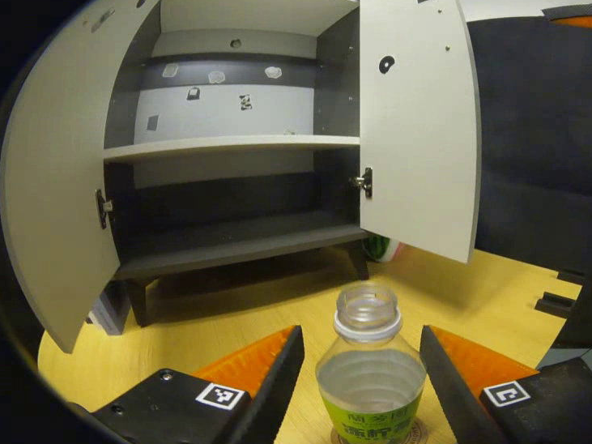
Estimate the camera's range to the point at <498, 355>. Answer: Somewhere near 7.9 cm.
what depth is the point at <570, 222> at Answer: About 68.2 cm from the camera.
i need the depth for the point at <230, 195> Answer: Close to 63.5 cm.
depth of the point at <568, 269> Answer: I'd estimate 32.4 cm.
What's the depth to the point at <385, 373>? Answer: Around 10.6 cm.
